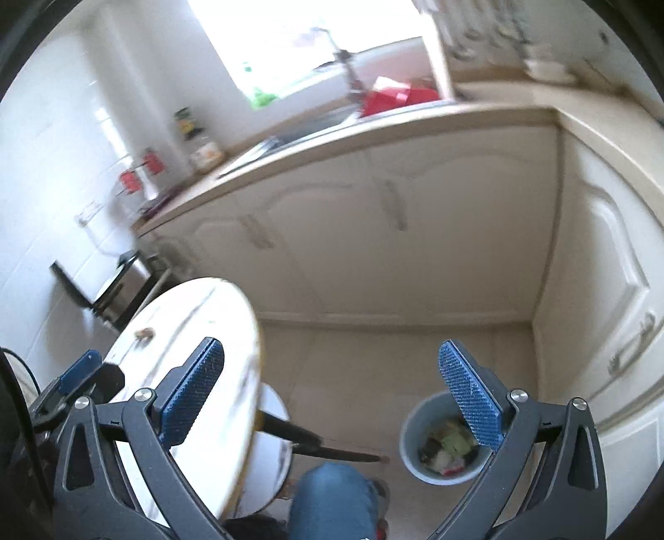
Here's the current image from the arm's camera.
- Of the surface at [343, 260] and the surface at [438, 193], is the latter farther from the camera?
[1] No
[2] Yes
- 1
- How far is the grey bin at pixel [415, 432] from me, looking through this camera?
[1] 191 cm
[2] 31 cm
[3] 57 cm
[4] 104 cm
- 3
- Please tell me the depth of the cabinets at pixel [374, 233] as seen from the camera.
[1] 128 cm
[2] 65 cm
- 2
- How far does the surface at [135, 355] lie from the point of view of this shot?
[1] 19 cm
[2] 39 cm
- 2
- Between the surface at [303, 357] and the surface at [367, 139], which is further from where the shot was taken?
[1] the surface at [303, 357]
[2] the surface at [367, 139]
- 1
- Give the depth of the surface at [264, 80] relative to the camera.
[1] 55 cm
[2] 33 cm
[3] 93 cm
- 3
- Quick one: depth of the surface at [271, 297]?
[1] 158 cm
[2] 107 cm
- 2
